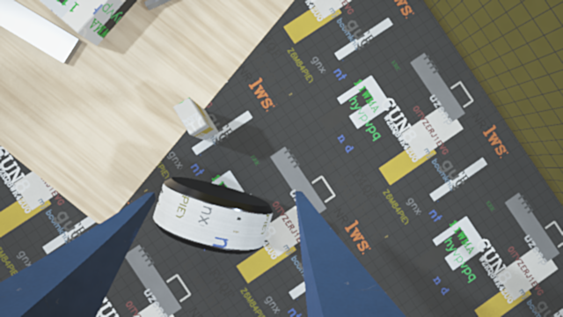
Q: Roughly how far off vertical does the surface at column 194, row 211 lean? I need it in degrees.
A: 81
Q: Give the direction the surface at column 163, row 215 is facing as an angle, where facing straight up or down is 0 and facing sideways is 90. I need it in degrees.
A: 44
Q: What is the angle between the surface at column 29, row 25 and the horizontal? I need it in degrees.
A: 0
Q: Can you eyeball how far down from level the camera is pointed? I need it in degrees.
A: 88
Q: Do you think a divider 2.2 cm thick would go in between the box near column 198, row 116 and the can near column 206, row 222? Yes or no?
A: yes
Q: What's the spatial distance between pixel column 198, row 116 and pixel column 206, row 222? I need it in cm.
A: 7.9
